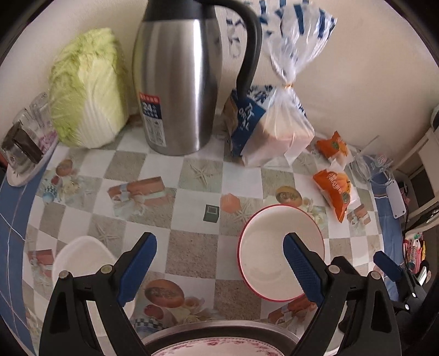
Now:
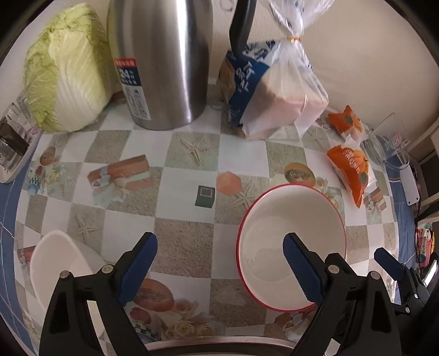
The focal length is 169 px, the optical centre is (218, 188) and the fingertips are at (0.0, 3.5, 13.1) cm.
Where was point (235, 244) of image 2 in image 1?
[236, 252]
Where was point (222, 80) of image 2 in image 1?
[226, 114]
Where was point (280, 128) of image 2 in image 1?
[273, 158]
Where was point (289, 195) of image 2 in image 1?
[278, 213]
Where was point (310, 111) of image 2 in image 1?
[298, 145]
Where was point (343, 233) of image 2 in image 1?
[323, 246]
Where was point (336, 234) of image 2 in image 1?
[317, 247]
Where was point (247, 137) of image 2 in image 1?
[246, 165]
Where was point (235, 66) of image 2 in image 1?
[238, 106]
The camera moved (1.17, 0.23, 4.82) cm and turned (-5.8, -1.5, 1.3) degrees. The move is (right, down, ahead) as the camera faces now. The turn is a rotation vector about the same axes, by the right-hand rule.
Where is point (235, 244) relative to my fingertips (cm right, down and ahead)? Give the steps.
Same point in image 1: (236, 252)
Lens distortion: too large to triangulate
Estimated depth: about 17.7 cm
Right of the camera: about 1.8 cm
Down from the camera: about 6.2 cm
Offset = (right, down, depth) - fingertips = (1.8, 6.2, 17.7) - (0.0, 3.5, 13.1) = (1.8, 2.7, 4.6) cm
Between the fingers? no
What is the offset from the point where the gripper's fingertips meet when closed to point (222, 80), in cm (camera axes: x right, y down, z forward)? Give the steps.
Same point in image 1: (226, 114)
Lens distortion: too large to triangulate
Estimated depth: about 21.2 cm
Right of the camera: about 0.5 cm
Down from the camera: about -15.8 cm
Offset = (right, down, depth) - fingertips = (0.5, -15.8, 21.2) - (0.0, 3.5, 13.1) = (0.5, -19.3, 8.1) cm
Between the fingers? no
